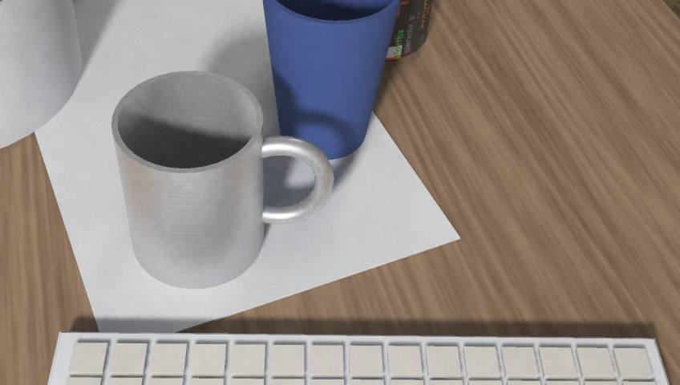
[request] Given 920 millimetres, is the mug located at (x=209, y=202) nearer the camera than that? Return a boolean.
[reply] true
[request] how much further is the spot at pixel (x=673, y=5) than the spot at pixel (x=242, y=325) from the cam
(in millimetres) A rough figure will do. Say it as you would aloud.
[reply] one thousand four hundred fifty-four millimetres
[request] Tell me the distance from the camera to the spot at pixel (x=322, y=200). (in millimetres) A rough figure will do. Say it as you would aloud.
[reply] four hundred sixty-four millimetres
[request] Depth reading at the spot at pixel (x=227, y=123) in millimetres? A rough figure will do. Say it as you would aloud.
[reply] four hundred seventy-one millimetres
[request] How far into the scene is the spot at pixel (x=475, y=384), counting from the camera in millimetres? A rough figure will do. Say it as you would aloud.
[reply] four hundred twenty-three millimetres
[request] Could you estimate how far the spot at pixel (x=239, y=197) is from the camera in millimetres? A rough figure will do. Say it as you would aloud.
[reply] four hundred thirty-three millimetres
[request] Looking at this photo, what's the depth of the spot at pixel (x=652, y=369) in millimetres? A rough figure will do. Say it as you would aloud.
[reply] four hundred thirty-eight millimetres
